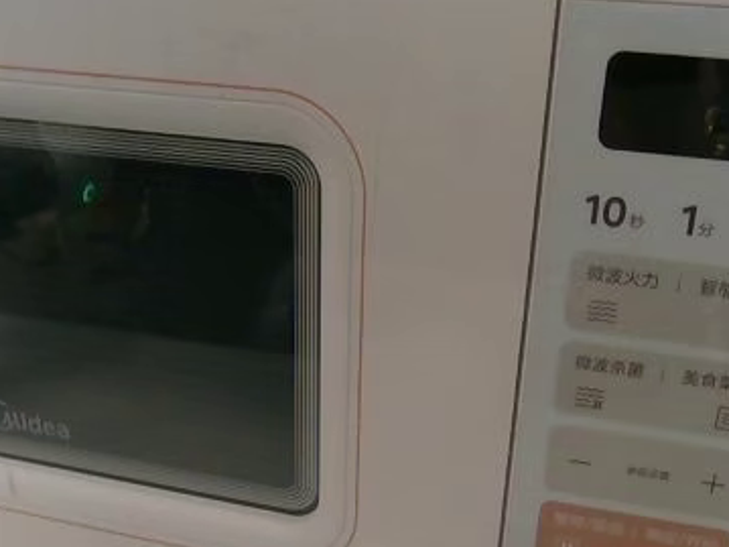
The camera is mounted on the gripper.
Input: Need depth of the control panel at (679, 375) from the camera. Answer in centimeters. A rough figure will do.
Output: roughly 22 cm
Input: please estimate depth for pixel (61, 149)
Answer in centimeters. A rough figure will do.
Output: roughly 26 cm
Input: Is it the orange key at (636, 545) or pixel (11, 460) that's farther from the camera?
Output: pixel (11, 460)
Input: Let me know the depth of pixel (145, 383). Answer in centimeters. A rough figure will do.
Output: roughly 28 cm
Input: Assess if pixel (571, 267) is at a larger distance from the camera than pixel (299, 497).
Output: no
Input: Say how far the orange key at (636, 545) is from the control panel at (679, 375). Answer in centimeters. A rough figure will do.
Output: roughly 6 cm
